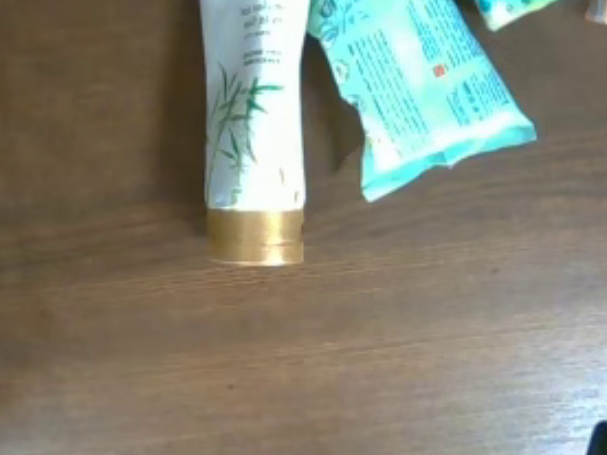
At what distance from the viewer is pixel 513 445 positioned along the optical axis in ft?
1.356

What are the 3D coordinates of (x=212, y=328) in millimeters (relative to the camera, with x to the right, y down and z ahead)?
(-50, 54, 385)

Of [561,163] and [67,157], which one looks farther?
[561,163]

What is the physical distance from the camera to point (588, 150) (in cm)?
38.8

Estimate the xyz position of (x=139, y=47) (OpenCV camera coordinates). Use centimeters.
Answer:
(-8.4, -9.2, 35.6)

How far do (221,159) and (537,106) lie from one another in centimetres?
17.1

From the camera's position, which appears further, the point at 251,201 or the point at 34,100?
the point at 34,100

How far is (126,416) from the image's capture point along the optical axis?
1.275ft

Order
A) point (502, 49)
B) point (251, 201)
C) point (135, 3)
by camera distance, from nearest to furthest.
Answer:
point (251, 201) < point (135, 3) < point (502, 49)

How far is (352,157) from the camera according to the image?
1.236 feet

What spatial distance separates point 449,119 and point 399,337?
0.126m

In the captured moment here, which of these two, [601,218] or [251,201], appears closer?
[251,201]

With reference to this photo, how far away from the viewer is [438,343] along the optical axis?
1.309ft

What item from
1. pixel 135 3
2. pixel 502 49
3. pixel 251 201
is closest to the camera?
pixel 251 201

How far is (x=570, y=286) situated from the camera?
15.77 inches

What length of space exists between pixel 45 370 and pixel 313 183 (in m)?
0.177

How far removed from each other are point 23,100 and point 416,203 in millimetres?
212

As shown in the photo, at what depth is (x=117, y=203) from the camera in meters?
0.368

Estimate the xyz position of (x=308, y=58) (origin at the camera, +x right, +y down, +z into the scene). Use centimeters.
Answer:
(0.2, -8.7, 36.5)

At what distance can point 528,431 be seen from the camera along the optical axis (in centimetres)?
41.3

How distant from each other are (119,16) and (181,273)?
137mm

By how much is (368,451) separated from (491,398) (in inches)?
2.92

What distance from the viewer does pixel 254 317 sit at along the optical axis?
38.6cm
